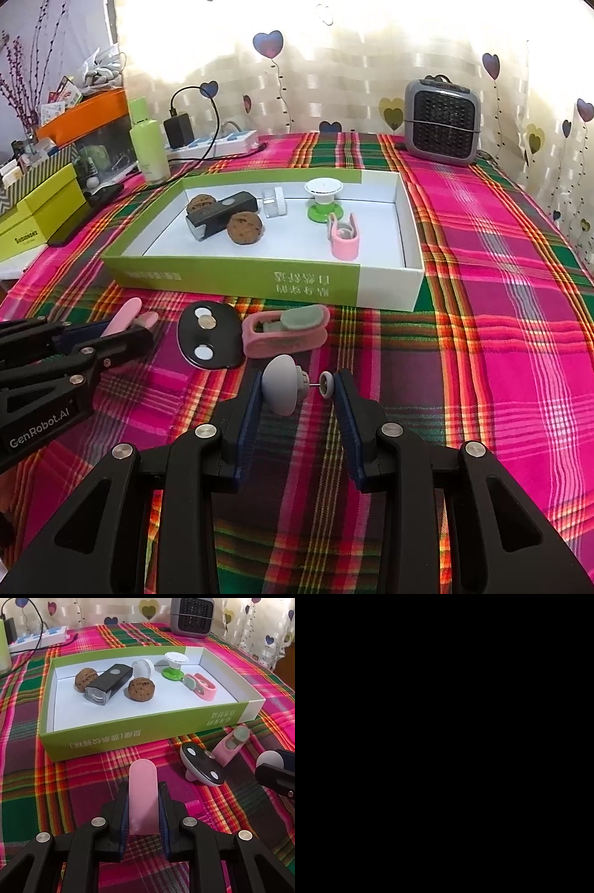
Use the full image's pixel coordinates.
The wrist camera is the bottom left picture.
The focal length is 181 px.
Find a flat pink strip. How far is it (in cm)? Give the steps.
Pixel: (143, 793)
Endpoints: (128, 797), (158, 797)
Size in pixels = 158 - 128 = 30 px
Real size ≈ 1.7 cm
Distance = focal length × real size / size in pixels = 181 × 1.7 / 30 = 10.3 cm
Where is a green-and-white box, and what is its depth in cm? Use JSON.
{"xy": [114, 741], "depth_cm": 14.8}
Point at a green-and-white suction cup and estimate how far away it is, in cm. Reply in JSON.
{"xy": [174, 667], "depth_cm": 23.2}
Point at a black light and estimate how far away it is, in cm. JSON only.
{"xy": [108, 683], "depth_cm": 18.8}
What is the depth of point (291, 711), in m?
0.234
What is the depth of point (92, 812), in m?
0.122
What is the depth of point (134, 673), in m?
0.230
